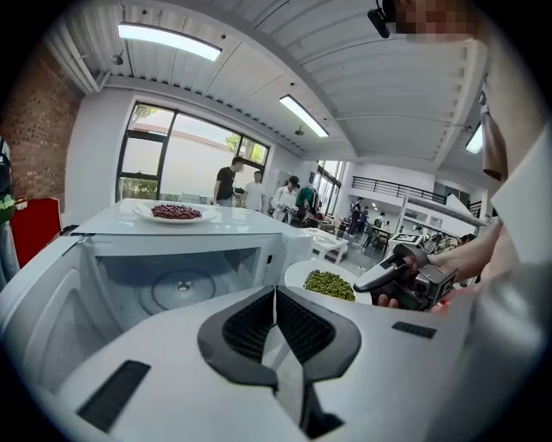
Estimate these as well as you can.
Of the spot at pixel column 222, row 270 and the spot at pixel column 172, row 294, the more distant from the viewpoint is the spot at pixel column 222, row 270.
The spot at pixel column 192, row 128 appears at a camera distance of 2.31 m.
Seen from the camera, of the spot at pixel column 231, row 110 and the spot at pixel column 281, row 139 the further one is the spot at pixel column 281, row 139.
